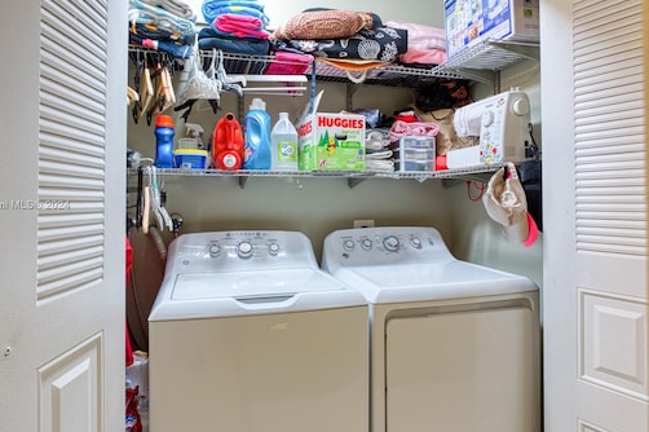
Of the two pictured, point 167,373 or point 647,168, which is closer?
point 647,168

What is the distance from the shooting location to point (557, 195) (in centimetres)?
134

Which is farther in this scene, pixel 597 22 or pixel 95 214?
pixel 597 22

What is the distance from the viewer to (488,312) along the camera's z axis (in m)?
1.51

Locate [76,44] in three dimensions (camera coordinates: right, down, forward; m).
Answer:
(-0.60, -0.41, 0.83)

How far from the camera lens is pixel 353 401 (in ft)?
4.51

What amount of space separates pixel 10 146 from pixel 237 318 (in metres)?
0.82

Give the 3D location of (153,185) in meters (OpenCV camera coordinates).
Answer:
(-0.74, -0.13, 1.53)

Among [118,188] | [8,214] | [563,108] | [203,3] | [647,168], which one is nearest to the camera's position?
[647,168]

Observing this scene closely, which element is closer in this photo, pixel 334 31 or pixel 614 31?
pixel 614 31

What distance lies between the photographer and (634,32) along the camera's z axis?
1110 mm

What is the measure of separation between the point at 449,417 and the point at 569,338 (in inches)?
21.7

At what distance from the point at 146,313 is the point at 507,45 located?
2188 mm

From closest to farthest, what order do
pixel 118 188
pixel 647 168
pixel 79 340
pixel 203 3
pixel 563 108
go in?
pixel 647 168 → pixel 79 340 → pixel 118 188 → pixel 563 108 → pixel 203 3

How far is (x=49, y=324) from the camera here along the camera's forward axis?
0.75 meters

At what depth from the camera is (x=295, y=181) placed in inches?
82.3

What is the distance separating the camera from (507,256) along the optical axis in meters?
1.92

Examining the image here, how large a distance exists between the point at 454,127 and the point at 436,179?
1.57 ft

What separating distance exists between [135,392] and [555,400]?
64.8 inches

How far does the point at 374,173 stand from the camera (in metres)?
1.82

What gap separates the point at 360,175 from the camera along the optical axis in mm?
1809

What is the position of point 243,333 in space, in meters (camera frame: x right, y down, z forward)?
(-0.28, 0.41, 1.25)

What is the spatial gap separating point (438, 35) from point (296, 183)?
1137 millimetres
